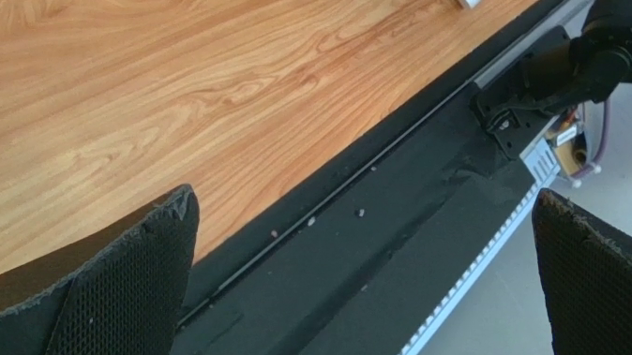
Question: Depth check: which is nearer the camera, the surface at (145, 102) or the surface at (504, 19)?
Answer: Between the surface at (145, 102) and the surface at (504, 19), the one more in the foreground is the surface at (145, 102).

Question: Can you measure the surface at (83, 350) to the surface at (145, 102)? Roughly is fine.
Answer: Going straight from the surface at (83, 350) to the surface at (145, 102) covers 31 cm.

Question: What is the Euclidean distance between the surface at (287, 56) and the surface at (206, 351)? Roughly is fine.
Answer: The vector from the surface at (287, 56) to the surface at (206, 351) has a length of 21 cm.

Question: Which sits closer to the camera, the surface at (620, 216) or the surface at (206, 351), in this frame?
Answer: Between the surface at (620, 216) and the surface at (206, 351), the one that comes first in depth is the surface at (206, 351).

Question: Is the surface at (64, 297) less than 13 cm out from the lens? Yes or no?
Answer: Yes.

